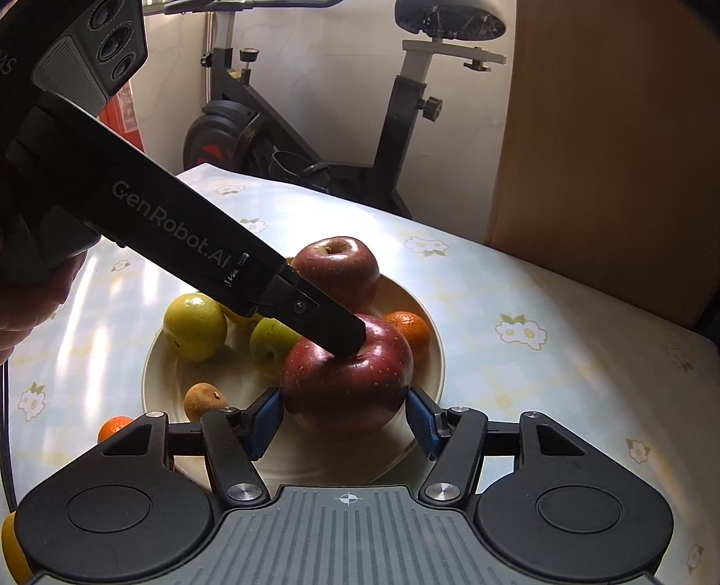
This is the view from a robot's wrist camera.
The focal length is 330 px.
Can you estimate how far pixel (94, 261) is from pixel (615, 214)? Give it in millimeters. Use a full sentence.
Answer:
From pixel (615, 214) to pixel (94, 261) it is 628 mm.
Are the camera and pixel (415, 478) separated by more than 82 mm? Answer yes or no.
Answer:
Yes
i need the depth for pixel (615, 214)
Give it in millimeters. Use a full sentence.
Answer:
Along the camera's viewing axis, pixel (615, 214) is 262 mm out.
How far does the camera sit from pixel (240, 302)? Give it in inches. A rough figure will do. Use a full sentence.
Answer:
The distance from the camera to pixel (240, 302) is 4 in.
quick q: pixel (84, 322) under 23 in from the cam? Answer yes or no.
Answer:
Yes
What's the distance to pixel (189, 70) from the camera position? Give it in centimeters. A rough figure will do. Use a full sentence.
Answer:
Relative to the camera, pixel (189, 70) sits at a depth of 98 cm.
